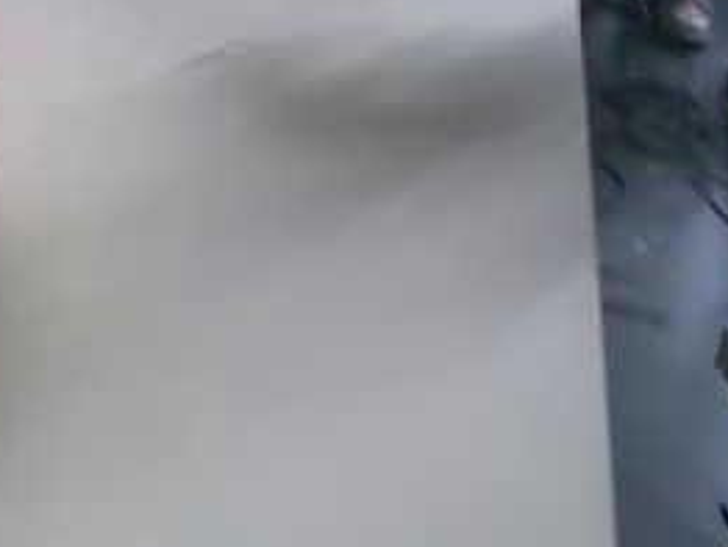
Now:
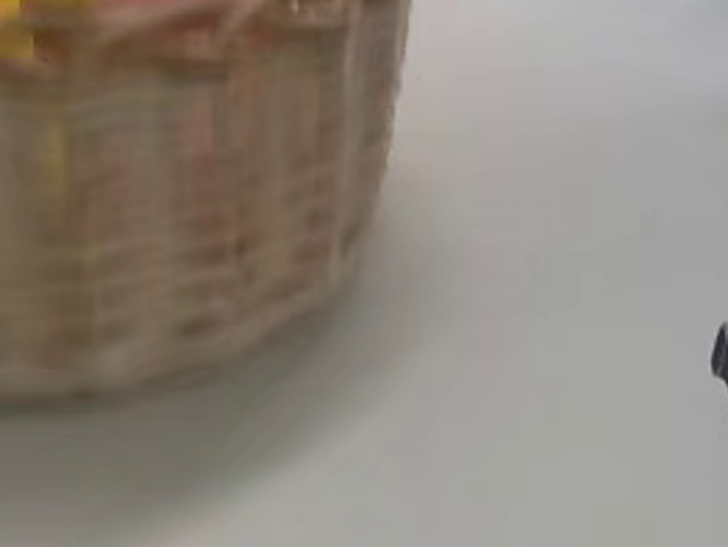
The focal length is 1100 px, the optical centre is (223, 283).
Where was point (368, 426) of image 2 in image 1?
out of view
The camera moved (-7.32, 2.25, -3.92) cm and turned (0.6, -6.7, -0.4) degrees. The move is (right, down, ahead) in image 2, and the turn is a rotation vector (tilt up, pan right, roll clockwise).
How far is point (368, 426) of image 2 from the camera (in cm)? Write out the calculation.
Match in image 1: out of view, so can't triangulate
Estimated depth ≈ 26.5 cm
